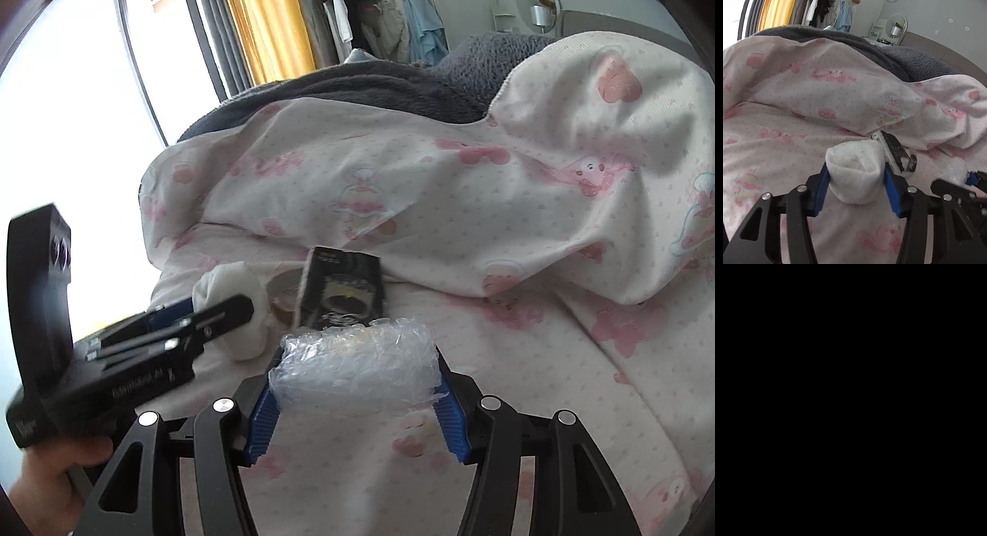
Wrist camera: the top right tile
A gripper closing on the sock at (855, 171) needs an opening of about 4.8 cm.
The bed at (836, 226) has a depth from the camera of 9.4 cm.
